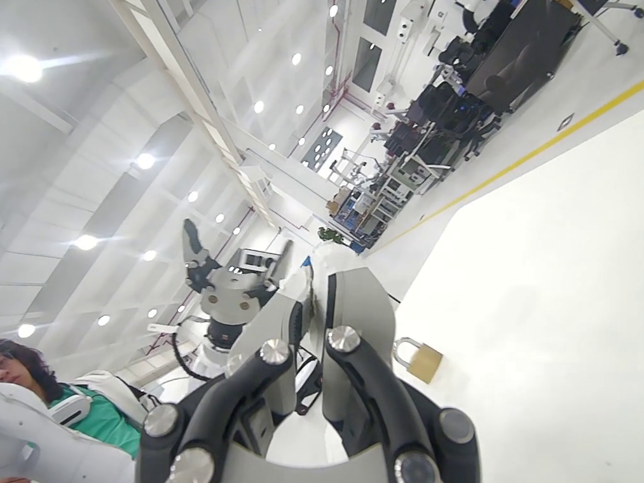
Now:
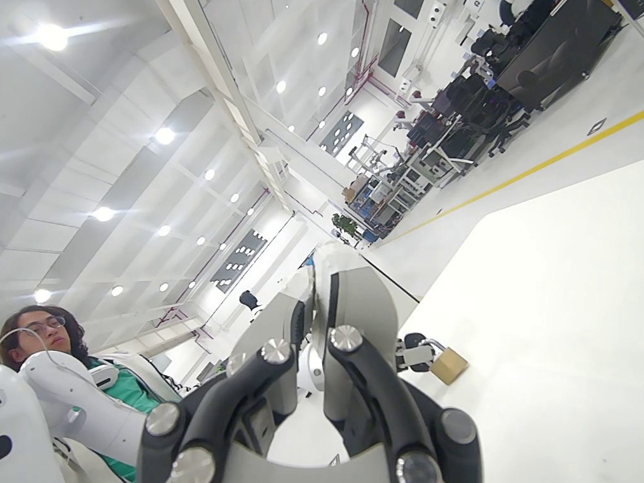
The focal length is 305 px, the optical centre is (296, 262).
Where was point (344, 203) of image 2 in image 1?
[329, 216]
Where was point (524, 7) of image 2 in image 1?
[486, 15]
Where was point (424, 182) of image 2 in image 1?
[405, 190]
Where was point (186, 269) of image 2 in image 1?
[174, 293]
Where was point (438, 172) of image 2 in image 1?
[418, 179]
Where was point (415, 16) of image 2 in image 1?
[384, 33]
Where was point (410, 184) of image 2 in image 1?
[391, 193]
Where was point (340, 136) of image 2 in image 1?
[320, 152]
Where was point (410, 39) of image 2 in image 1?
[381, 55]
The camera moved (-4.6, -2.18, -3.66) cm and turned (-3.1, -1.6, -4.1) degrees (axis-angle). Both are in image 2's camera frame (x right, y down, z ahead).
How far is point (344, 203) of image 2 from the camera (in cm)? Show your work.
Match in image 1: (329, 216)
Lens distortion: small
Without the rotation = (329, 216) rotated by (3.1, 1.6, 4.1) degrees = (342, 202)
Parallax in x = 342 − 344 = -2 px, too small to triangulate
Depth by eye ≈ 629.5 cm
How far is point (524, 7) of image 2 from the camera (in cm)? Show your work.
Match in image 1: (486, 15)
Lens distortion: too large to triangulate
Depth by eye ≈ 324.2 cm
